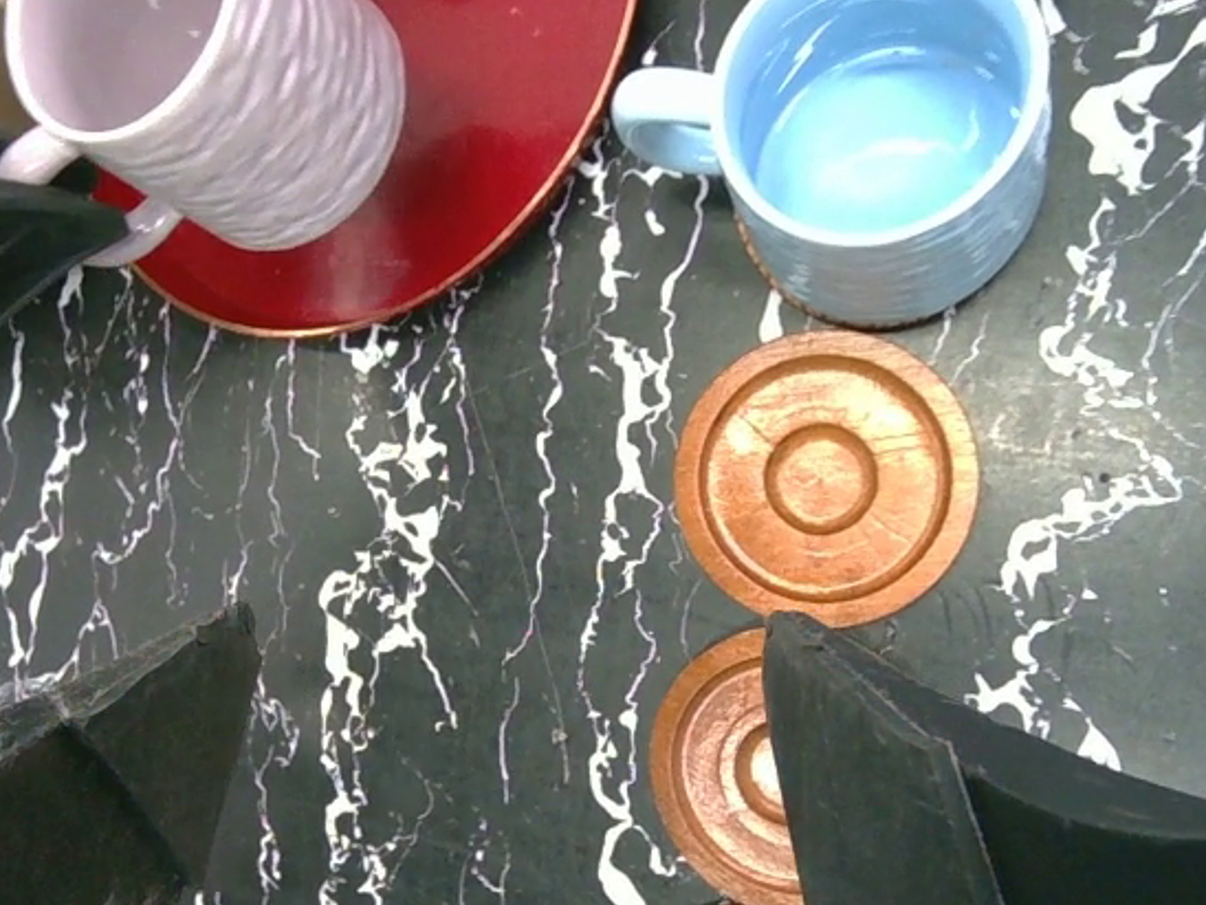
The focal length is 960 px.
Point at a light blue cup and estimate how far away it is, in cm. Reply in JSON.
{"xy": [863, 120], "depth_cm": 34.6}
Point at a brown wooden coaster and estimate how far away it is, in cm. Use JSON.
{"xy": [826, 483], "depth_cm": 35.4}
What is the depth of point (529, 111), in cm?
40.0
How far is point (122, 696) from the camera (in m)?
0.10
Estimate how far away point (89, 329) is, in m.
0.50
